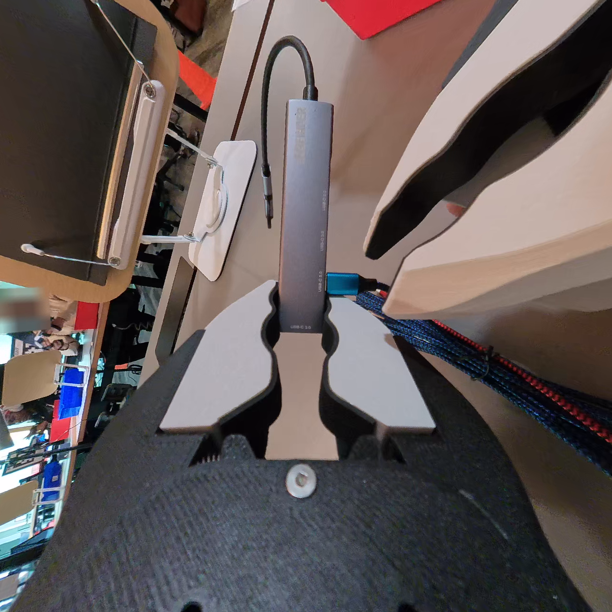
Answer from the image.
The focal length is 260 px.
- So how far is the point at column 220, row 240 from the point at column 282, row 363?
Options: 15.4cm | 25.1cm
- 25.1cm
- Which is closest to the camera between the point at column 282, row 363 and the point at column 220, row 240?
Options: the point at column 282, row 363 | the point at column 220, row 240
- the point at column 282, row 363
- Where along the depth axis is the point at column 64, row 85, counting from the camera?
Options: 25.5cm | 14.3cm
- 25.5cm
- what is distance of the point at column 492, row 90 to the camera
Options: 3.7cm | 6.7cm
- 6.7cm
